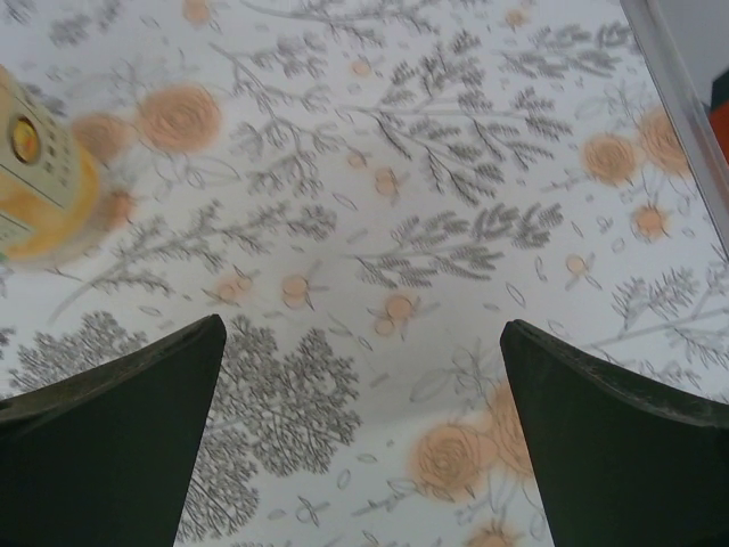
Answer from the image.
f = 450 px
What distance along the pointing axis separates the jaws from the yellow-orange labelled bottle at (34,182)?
0.040 m
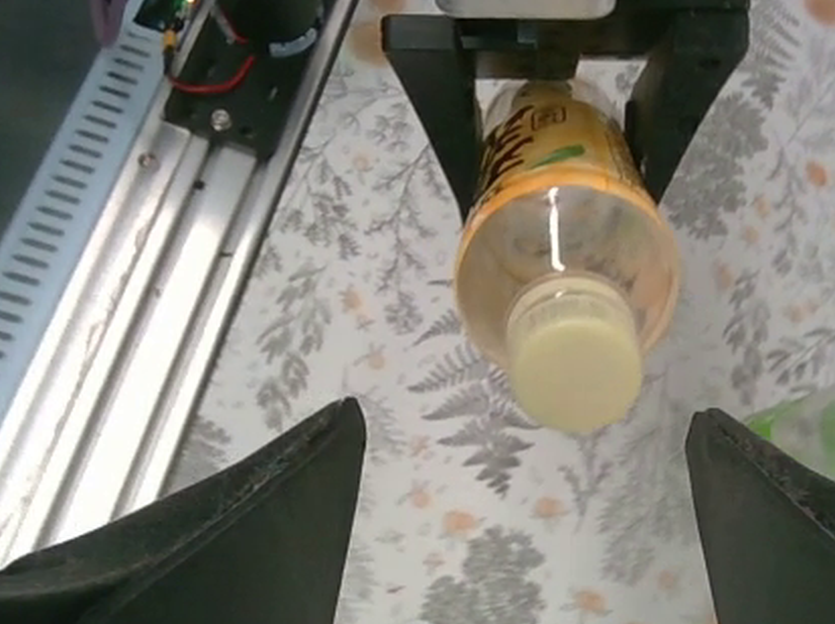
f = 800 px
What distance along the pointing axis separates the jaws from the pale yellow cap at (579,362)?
0.023 m
